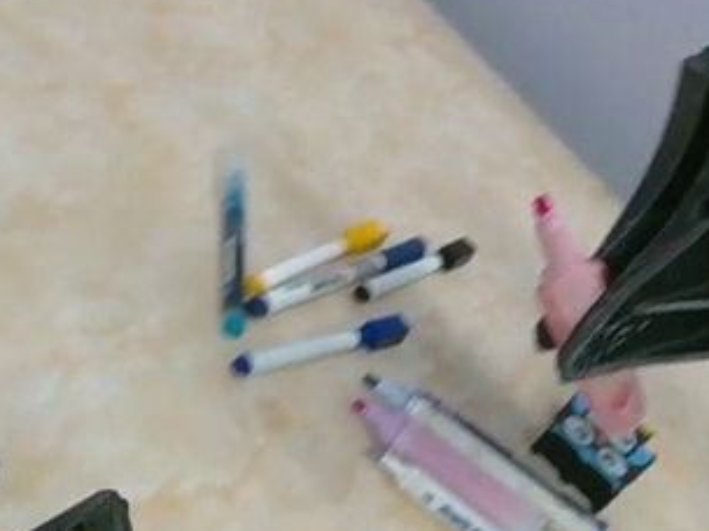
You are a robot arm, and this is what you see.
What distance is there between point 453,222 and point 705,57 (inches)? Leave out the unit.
11.0
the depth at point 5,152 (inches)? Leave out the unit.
19.1
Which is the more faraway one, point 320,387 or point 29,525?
point 320,387
